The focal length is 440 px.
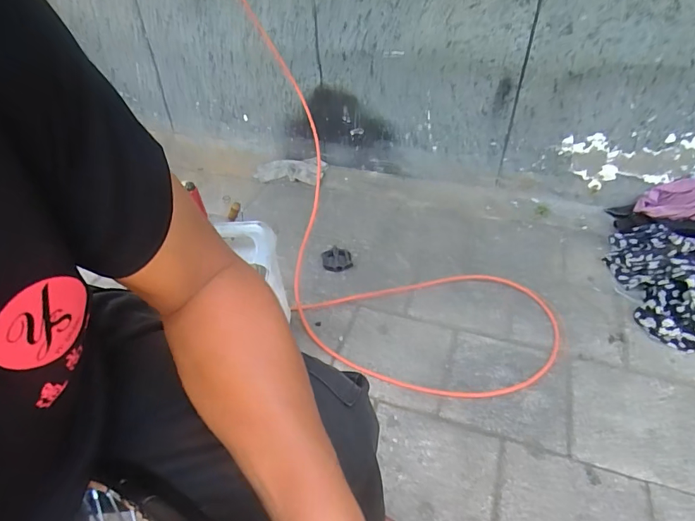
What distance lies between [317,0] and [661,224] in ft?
4.365

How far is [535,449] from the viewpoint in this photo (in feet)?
2.812

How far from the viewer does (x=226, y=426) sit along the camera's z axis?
0.992 feet

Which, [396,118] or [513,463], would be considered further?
[396,118]

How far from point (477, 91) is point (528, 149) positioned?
0.269m

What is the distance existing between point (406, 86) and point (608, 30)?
63.5 centimetres

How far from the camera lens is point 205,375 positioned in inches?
12.40

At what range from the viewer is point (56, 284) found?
211 millimetres

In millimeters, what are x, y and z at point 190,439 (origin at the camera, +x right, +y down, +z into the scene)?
(-134, 152, 371)

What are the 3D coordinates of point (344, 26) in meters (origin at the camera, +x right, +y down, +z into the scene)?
(-0.013, -0.853, 1.594)

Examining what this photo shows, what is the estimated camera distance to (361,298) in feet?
3.779

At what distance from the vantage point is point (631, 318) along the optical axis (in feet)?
3.751

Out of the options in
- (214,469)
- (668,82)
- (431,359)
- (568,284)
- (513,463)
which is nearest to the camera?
(214,469)

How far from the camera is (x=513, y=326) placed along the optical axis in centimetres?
109.5

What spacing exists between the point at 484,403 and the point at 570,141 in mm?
1024

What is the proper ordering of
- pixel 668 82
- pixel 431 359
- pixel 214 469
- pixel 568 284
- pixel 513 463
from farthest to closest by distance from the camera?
pixel 668 82 > pixel 568 284 > pixel 431 359 > pixel 513 463 > pixel 214 469

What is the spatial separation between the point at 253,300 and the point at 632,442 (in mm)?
882

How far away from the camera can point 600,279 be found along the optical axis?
1260mm

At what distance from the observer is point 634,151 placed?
1.471 m

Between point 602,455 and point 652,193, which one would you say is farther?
point 652,193

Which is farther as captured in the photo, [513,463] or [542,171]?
[542,171]

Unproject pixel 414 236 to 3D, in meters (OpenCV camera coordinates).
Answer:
(0.209, -0.075, 1.383)

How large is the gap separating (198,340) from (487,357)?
834mm
